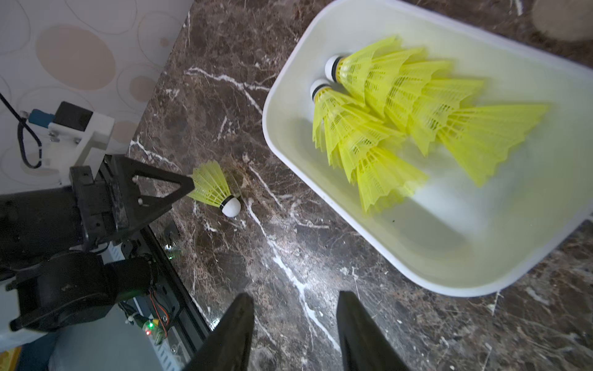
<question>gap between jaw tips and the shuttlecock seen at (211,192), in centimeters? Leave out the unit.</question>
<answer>23.4</answer>
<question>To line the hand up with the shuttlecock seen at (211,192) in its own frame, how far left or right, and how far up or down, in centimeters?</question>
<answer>left 12.1, down 5.2</answer>
